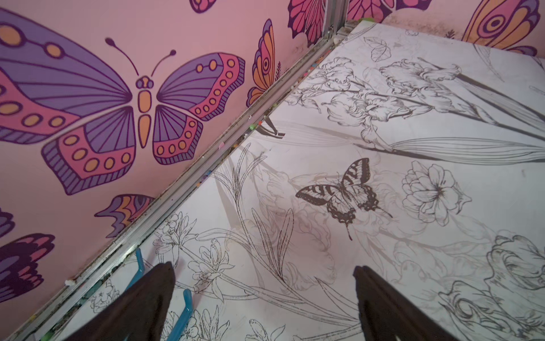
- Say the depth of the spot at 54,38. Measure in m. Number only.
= 0.15
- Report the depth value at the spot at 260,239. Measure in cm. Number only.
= 19
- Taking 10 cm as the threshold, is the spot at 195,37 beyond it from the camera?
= Yes
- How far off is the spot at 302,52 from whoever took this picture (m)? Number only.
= 0.39
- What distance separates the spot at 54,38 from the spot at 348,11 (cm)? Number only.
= 46
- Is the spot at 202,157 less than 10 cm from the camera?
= No
